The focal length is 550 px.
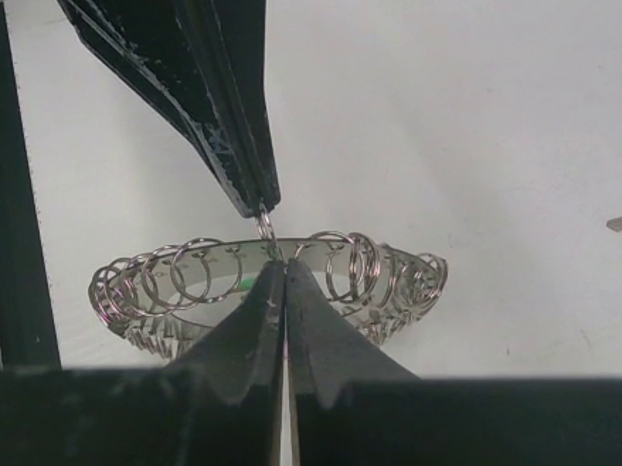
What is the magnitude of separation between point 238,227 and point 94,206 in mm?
91

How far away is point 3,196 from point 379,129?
9.54 inches

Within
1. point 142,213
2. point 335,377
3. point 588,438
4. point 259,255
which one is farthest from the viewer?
point 142,213

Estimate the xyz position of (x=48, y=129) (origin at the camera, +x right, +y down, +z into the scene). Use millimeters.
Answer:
(-175, -69, 358)

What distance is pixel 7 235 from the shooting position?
1.069ft

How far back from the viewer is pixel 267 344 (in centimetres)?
9.1

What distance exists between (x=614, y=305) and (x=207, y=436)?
32.1 cm

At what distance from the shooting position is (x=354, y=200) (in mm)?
336

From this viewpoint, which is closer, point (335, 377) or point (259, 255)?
point (335, 377)

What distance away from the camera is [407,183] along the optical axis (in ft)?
1.119

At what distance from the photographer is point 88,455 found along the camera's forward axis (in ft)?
0.101

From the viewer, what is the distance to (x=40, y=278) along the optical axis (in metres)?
0.314

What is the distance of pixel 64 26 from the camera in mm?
399

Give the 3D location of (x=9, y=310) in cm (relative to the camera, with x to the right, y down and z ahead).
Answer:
(-17.0, 4.4, 30.5)

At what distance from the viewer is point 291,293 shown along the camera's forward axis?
12.0 cm

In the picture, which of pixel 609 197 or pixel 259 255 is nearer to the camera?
pixel 259 255

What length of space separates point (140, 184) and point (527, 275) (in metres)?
0.235

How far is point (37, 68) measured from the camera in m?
0.381

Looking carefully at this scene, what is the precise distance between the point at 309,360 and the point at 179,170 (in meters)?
0.278

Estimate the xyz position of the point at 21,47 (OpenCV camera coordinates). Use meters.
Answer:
(-0.212, -0.136, 0.390)

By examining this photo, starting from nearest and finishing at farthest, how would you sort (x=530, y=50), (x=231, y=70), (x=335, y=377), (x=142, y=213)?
1. (x=335, y=377)
2. (x=231, y=70)
3. (x=142, y=213)
4. (x=530, y=50)

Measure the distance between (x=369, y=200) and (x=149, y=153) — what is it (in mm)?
143

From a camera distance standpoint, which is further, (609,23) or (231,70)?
(609,23)
